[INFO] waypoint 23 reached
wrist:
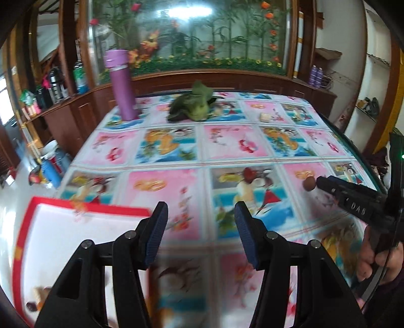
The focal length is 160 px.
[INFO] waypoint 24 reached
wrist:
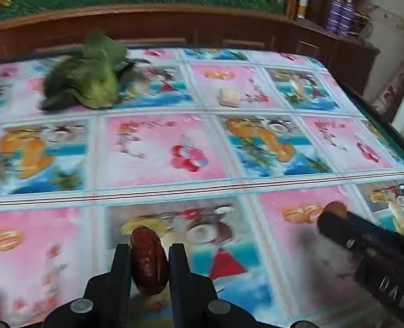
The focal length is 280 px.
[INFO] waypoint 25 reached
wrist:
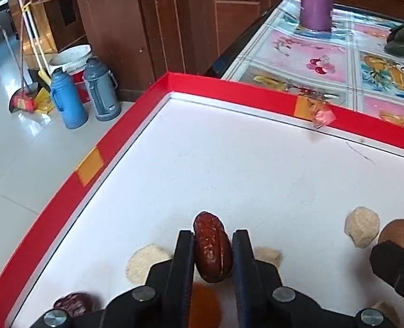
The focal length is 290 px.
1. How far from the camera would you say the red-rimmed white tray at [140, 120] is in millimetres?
242 mm
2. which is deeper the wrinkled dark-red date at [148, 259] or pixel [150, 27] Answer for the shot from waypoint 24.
Pixel [150, 27]
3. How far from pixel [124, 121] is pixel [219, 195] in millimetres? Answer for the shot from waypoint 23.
359 mm
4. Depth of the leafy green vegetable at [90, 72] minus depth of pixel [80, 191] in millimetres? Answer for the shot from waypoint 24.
67 mm
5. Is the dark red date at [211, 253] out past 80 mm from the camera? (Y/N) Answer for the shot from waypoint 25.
Y
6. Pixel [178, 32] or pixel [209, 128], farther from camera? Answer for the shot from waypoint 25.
Pixel [178, 32]
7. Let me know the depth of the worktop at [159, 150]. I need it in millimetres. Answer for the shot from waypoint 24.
308 mm
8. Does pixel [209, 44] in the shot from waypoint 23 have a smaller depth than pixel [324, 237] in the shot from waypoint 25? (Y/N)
N
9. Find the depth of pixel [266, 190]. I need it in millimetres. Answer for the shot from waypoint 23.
235 mm
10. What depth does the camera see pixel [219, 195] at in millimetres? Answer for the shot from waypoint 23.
232 mm
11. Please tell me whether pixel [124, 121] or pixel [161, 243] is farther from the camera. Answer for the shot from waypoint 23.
Pixel [124, 121]
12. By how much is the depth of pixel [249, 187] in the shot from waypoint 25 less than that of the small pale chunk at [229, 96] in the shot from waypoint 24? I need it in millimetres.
197 mm
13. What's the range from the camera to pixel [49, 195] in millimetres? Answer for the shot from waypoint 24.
237 mm
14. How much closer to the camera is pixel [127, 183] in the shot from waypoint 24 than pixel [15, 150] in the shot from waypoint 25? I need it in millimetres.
1242 mm
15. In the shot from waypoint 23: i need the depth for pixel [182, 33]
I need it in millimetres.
869 mm
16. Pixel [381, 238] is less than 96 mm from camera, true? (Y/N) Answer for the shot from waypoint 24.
N
